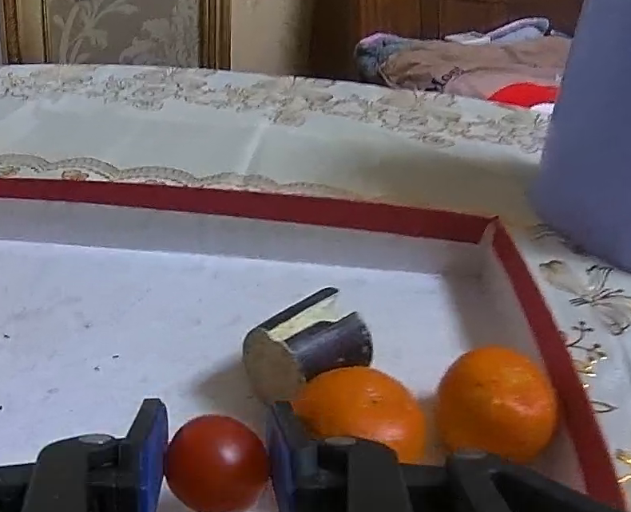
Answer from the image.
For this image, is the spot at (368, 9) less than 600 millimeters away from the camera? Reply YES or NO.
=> NO
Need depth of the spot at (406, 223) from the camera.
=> It's 284 millimeters away.
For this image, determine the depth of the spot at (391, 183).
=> About 388 millimeters from the camera.
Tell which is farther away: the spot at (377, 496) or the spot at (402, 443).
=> I'd go with the spot at (402, 443).
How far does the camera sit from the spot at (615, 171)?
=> Around 324 millimeters.
